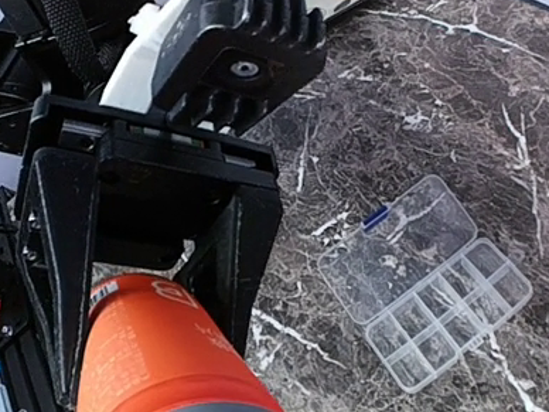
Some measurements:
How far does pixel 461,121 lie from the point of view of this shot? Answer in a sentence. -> That's 18.2 in.
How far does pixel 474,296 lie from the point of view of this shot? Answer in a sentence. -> That's 14.4 in.
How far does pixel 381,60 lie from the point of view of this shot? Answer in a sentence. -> That's 21.7 in.
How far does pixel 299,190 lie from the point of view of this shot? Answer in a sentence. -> That's 19.2 in.
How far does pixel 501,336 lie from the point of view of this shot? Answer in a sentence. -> That's 13.4 in.
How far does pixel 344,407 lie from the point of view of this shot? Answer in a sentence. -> That's 13.9 in.
